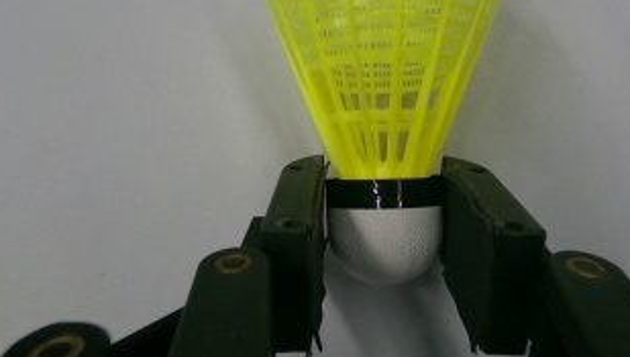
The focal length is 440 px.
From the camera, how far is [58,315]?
0.119 metres

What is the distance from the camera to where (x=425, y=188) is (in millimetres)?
84

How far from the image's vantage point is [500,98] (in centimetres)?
11.7

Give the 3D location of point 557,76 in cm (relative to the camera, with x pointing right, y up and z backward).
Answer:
(6.7, 2.8, -11.7)

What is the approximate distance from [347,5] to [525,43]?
0.227ft

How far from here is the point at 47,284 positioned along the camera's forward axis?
121 millimetres

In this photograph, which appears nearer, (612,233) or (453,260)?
(453,260)

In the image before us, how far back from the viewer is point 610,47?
0.117m

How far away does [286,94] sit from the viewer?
0.412ft

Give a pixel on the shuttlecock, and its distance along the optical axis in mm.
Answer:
(386, 45), 78 mm

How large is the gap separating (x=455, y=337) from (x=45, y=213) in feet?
0.370

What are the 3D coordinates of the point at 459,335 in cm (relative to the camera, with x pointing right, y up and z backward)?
(3.4, -3.7, -10.5)

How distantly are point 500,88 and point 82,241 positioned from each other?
0.120 m

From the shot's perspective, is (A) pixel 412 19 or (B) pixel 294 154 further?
(B) pixel 294 154

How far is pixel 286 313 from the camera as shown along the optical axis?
2.80 inches

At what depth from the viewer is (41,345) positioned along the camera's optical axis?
5.6cm

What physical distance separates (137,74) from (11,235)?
5.6 centimetres

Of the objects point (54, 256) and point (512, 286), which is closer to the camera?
point (512, 286)
